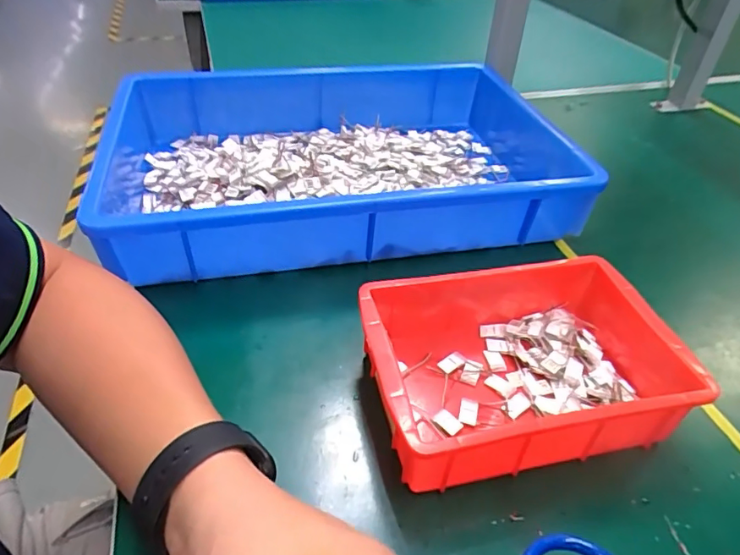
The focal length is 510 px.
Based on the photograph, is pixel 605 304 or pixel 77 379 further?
pixel 605 304

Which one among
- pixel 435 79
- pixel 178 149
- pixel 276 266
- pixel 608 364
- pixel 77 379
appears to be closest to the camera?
pixel 77 379

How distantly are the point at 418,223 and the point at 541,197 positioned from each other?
10.5 cm

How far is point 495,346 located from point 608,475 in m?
0.11

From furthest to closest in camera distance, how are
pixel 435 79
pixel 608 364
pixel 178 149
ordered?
pixel 435 79 > pixel 178 149 > pixel 608 364

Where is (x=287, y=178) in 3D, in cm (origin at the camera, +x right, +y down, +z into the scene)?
(-7.8, -9.4, 48.3)

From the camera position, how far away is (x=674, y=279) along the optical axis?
0.47m

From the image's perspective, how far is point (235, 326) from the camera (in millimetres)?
386

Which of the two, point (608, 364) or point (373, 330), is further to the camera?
point (608, 364)

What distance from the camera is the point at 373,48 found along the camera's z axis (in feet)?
2.87

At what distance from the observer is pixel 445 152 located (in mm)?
571

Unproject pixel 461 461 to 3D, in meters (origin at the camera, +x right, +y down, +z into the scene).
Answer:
(0.050, 0.100, 0.276)

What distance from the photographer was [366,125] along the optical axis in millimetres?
583

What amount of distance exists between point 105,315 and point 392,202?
0.703ft

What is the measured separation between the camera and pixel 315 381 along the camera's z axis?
360 mm

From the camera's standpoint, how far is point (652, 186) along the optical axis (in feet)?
1.82

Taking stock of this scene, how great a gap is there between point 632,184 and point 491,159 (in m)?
0.15

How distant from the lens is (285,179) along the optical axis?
0.48m

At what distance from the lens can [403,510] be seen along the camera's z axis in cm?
29.5

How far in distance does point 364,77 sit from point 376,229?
23.5 centimetres

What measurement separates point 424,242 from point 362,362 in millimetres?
129

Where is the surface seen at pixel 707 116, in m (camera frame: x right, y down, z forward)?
(0.463, -0.221, 0.695)
